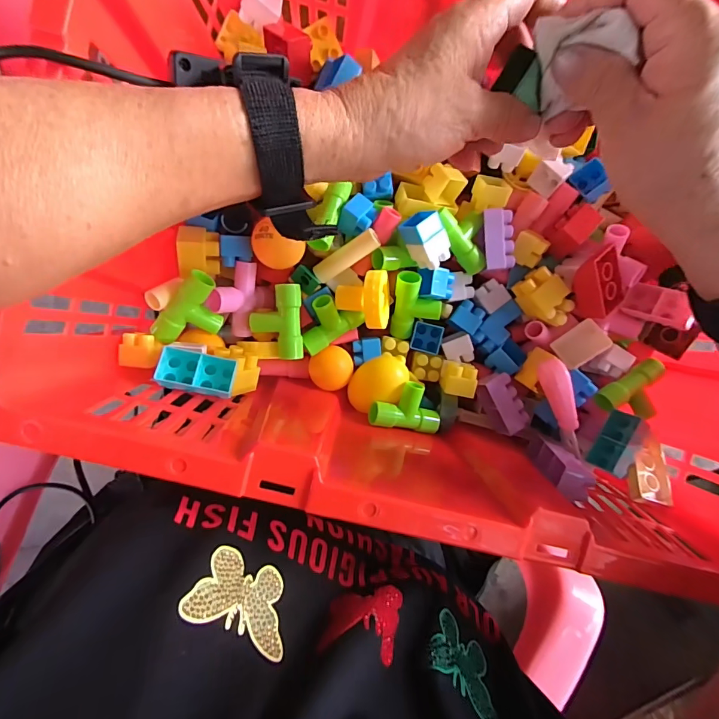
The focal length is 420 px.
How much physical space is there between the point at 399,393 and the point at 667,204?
0.205 m

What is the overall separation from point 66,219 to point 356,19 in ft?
0.904

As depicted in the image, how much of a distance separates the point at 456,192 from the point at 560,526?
0.827ft

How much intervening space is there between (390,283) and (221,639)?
25.3 centimetres

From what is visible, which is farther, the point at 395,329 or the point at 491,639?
the point at 395,329

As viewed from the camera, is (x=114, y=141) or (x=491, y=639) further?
(x=491, y=639)

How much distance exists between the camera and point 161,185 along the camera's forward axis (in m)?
0.176

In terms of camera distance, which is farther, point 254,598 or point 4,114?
point 254,598

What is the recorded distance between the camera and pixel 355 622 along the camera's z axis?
21.8 cm

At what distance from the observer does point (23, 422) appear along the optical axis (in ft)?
0.670

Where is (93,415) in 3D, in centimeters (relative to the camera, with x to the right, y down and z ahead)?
(-14.0, 2.9, 22.1)

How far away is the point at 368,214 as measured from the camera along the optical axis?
322 millimetres

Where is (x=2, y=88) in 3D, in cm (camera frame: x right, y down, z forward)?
(-12.7, -9.6, 14.9)

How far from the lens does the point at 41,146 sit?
0.495ft

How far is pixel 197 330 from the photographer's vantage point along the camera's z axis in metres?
0.314

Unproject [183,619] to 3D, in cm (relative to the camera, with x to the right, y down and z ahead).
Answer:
(-7.7, 11.4, 18.4)

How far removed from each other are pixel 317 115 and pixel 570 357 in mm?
274

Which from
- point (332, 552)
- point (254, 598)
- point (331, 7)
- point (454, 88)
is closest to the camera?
point (454, 88)

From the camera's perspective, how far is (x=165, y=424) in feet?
0.763

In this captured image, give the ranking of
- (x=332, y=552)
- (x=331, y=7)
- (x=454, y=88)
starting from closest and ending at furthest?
(x=454, y=88)
(x=332, y=552)
(x=331, y=7)

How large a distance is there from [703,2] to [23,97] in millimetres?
258

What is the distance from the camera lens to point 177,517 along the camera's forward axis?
9.00 inches

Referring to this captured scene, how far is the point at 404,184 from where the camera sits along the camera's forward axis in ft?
1.106
